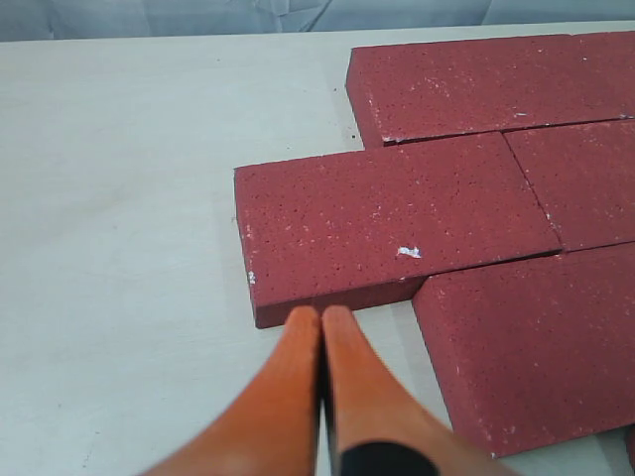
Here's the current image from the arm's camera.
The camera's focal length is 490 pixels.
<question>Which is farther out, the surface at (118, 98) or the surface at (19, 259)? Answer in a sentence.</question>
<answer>Looking at the surface at (118, 98) and the surface at (19, 259), the one further back is the surface at (118, 98).</answer>
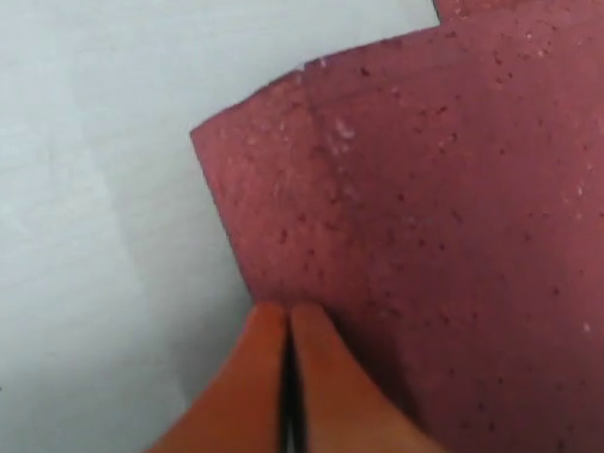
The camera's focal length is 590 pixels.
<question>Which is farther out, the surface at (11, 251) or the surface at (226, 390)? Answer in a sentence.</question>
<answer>Looking at the surface at (11, 251) and the surface at (226, 390), the one further back is the surface at (11, 251).</answer>
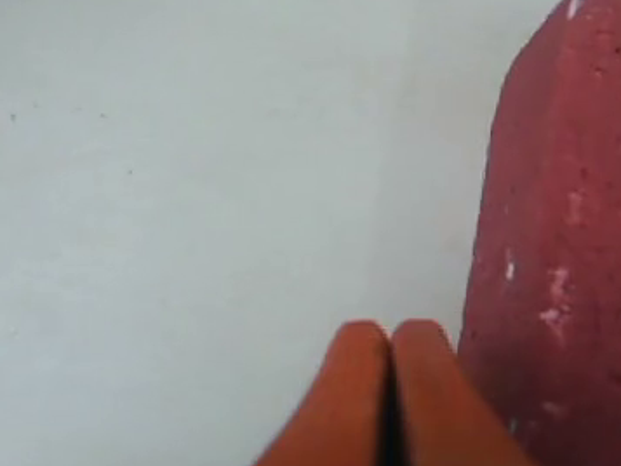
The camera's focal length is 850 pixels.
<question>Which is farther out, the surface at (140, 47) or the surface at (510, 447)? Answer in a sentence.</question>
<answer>Looking at the surface at (140, 47) and the surface at (510, 447), the one further back is the surface at (140, 47).</answer>
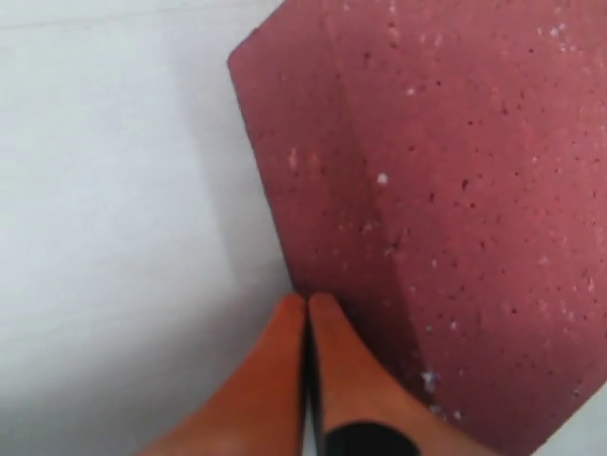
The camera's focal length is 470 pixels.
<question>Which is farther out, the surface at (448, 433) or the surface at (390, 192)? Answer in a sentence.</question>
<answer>Looking at the surface at (448, 433) and the surface at (390, 192), the one further back is the surface at (390, 192).</answer>
